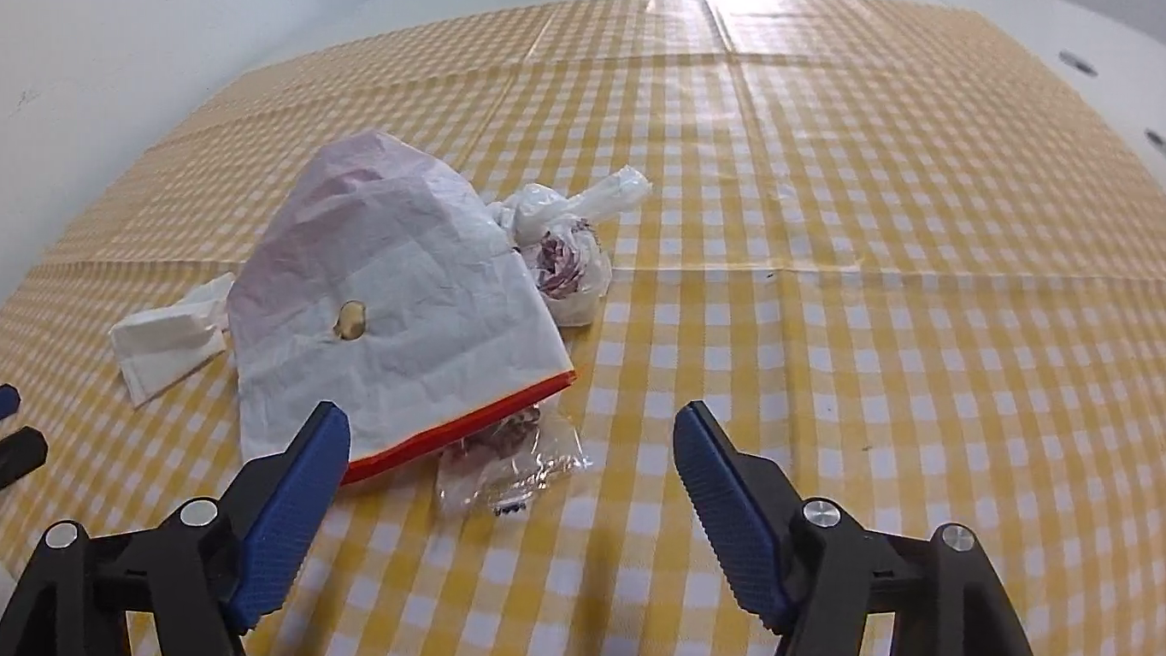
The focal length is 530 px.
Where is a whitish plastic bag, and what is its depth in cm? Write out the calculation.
Location: (507, 463)
Edge pixels: (436, 501), (577, 434)
Span in pixels = √((577 - 436)² + (501 - 434)²) = 156 px
True span ≈ 5.6 cm
Depth = focal length · true span / span in pixels = 530 · 5.6 / 156 = 19.0 cm
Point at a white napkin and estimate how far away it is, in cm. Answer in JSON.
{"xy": [165, 343], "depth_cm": 24.9}
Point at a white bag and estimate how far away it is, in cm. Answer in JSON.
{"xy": [445, 339], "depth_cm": 17.3}
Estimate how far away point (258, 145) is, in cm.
48.8
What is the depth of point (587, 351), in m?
0.208
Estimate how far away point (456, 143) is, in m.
0.370
